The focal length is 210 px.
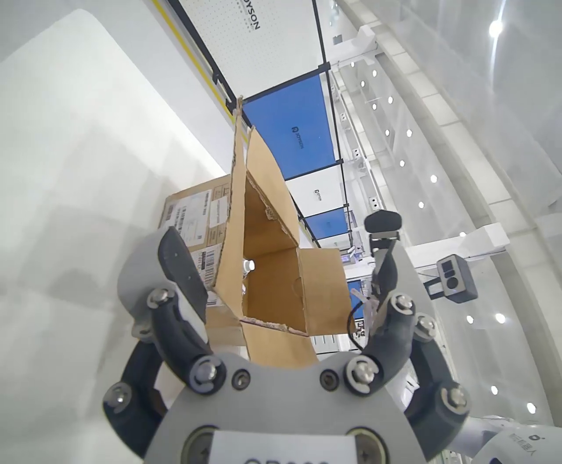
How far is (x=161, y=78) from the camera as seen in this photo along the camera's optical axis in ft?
4.50

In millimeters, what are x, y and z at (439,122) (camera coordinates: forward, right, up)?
(4451, 3378, 2419)

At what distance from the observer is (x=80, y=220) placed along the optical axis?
0.23 meters

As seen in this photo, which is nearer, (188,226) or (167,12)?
(188,226)

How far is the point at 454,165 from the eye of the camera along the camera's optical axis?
448.8 cm

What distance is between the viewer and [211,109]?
196.3 cm

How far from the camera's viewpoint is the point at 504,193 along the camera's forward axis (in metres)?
3.78

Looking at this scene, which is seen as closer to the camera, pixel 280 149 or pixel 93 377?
pixel 93 377

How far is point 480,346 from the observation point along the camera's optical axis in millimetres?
4491

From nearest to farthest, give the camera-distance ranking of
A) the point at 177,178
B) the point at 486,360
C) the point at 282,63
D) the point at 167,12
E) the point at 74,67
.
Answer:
the point at 74,67, the point at 177,178, the point at 167,12, the point at 282,63, the point at 486,360

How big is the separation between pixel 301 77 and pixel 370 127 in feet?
18.00

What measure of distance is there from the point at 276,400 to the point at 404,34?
7532 mm

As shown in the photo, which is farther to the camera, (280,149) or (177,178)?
(280,149)

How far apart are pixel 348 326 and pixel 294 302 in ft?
0.47

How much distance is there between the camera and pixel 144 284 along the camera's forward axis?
0.245ft

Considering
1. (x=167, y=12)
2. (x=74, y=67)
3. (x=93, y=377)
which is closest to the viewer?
(x=93, y=377)

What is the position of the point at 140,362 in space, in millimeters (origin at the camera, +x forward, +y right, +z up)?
(74, -54, -48)

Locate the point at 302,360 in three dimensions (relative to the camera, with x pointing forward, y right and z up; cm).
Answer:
(35.4, 2.7, -22.0)

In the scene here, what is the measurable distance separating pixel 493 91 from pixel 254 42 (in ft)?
14.40

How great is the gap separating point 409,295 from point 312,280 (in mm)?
477

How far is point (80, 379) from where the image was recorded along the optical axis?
197mm

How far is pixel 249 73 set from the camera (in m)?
2.07

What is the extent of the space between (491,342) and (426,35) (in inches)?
273.71
